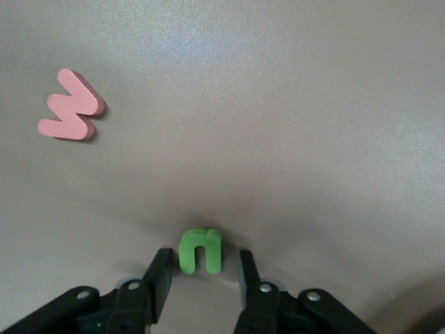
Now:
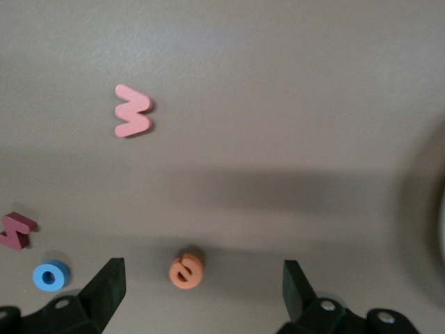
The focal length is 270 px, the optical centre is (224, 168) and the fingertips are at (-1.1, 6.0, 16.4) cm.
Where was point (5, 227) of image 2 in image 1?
out of view
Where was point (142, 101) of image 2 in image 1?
[88, 101]
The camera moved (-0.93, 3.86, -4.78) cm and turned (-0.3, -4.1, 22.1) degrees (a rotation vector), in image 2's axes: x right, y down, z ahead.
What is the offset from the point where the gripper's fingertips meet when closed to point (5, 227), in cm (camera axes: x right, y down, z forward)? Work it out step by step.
In image 1: out of view, so can't triangulate
Depth by eye ~ 20.1 cm
Right of the camera ~ -16.5 cm
Down from the camera ~ 4.5 cm
From the fingertips = (right, down, depth) - fingertips = (-16.5, 4.5, 20.1) - (-1.1, 6.0, 16.4) = (-15.4, -1.5, 3.7) cm
Between the fingers? no
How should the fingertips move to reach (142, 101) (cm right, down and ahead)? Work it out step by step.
In image 1: (88, 101)
Lens distortion: small
Corrected for the turn = (88, 101) rotated by (0.3, 4.1, -22.1) degrees = (96, 153)
Parallax in y = 153 - 101 = 52 px
Pixels from centre = 153 - 168 = -15 px
Depth = (focal length * move down - pixels from centre * move ahead) / parallax = (270 * 3.86 - (-15) * (-4.78)) / 52 = (1042.2 - 71.7) / 52 = 970.5 / 52 = 18.7 cm
Right of the camera = (x - centre x) * depth / focal length = (142 - 224) * 18.7 / 270 = -5.7 cm
Down from the camera = (y - centre y) * depth / focal length = (101 - 168) * 18.7 / 270 = -4.6 cm
From the fingertips = (right, down, depth) - fingertips = (-5.7, -4.6, 18.7) - (-1.1, 6.0, 16.4) = (-4.6, -10.6, 2.3) cm
Between the fingers? no
